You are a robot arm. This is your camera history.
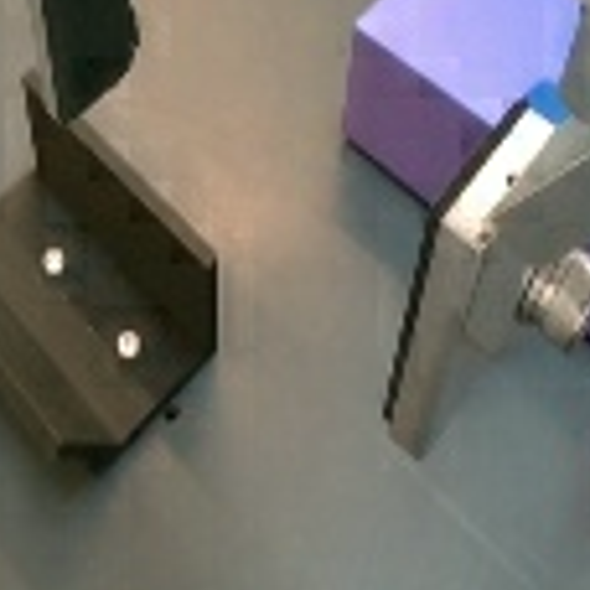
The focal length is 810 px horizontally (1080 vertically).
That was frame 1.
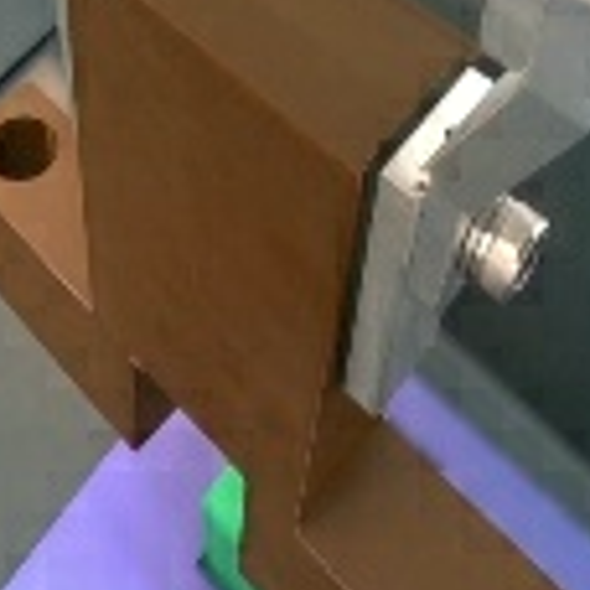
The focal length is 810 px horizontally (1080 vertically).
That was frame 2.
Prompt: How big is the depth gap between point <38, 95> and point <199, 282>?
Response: approximately 7.6 cm

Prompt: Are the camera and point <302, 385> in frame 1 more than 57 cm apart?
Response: no

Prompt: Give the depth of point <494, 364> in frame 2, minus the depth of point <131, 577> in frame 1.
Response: 18.6 cm

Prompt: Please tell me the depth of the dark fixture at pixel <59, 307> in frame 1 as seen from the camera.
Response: approximately 35.4 cm

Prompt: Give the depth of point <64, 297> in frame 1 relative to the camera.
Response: approximately 35.6 cm

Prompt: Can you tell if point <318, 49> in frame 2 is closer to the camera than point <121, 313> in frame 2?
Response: yes

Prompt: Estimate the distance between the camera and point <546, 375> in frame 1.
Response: approximately 37.0 cm

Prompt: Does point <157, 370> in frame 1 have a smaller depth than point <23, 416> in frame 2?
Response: yes

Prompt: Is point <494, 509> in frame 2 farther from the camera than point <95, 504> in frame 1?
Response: yes

